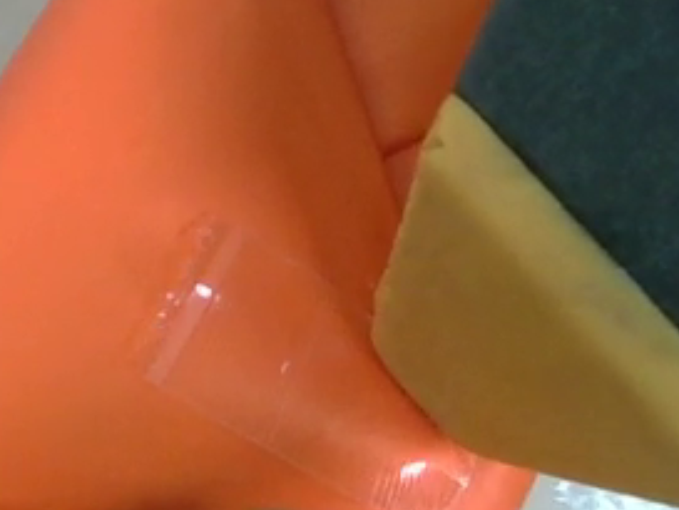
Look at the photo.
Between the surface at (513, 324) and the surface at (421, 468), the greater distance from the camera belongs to the surface at (421, 468).
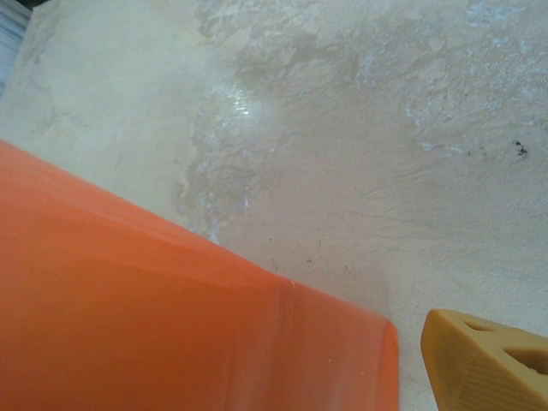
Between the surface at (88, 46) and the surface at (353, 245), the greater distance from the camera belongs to the surface at (88, 46).
